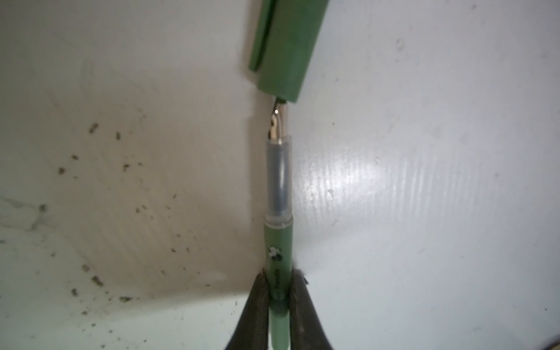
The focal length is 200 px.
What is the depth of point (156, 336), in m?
0.10
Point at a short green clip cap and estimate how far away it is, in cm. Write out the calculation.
Location: (286, 48)
Opposite edges: (256, 34), (312, 52)
Span in the image = √((312 − 256)² + (52 − 34)²) = 59 px
True span ≈ 1.7 cm
Depth = focal length × true span / span in the image = 200 × 1.7 / 59 = 5.8 cm
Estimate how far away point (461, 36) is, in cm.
6.7
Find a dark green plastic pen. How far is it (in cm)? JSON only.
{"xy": [278, 242], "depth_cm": 7.8}
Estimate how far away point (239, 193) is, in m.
0.08
